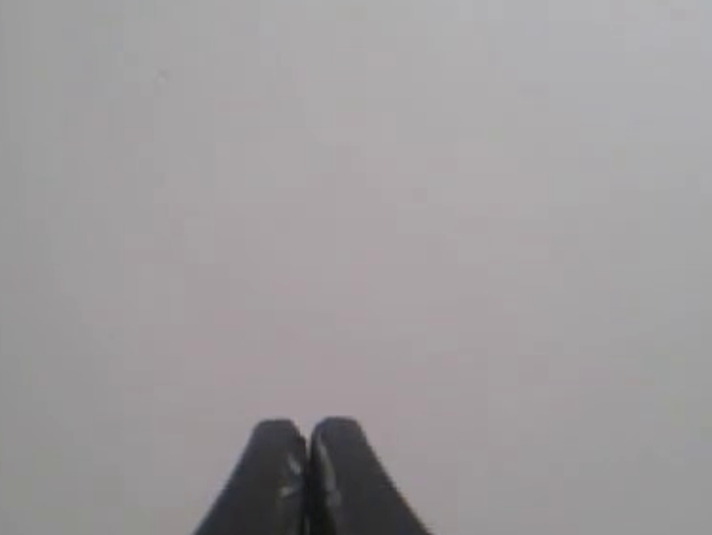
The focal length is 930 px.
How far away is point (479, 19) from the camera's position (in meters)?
0.594

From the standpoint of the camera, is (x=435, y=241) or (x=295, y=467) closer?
(x=295, y=467)

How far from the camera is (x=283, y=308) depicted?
2.079 ft

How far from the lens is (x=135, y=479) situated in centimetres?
66.8

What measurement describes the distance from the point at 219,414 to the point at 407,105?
24.9 centimetres

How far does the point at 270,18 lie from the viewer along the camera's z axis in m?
0.595

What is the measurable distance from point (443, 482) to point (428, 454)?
2.3 cm

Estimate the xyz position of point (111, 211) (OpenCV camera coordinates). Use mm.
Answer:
(-165, -38, 623)

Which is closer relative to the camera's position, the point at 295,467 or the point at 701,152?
the point at 295,467

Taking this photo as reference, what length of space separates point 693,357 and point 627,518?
0.391 feet

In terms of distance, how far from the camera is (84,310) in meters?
0.640

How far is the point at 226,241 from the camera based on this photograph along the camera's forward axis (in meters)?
0.625

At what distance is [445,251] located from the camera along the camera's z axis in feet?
2.042

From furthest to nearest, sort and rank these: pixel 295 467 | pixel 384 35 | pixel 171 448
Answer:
1. pixel 171 448
2. pixel 384 35
3. pixel 295 467

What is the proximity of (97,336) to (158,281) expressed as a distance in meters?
0.060

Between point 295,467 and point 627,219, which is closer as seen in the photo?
point 295,467

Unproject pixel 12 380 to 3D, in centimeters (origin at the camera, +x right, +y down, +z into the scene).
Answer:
(-24.4, 8.0, 65.9)

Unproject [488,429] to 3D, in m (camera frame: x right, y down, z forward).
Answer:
(0.090, 0.110, 0.647)

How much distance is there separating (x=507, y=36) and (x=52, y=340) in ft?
1.214

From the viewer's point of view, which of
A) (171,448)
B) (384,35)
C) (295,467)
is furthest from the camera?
(171,448)

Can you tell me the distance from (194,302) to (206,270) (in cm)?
2.4

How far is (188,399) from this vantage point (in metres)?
0.653

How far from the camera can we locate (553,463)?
65.0cm
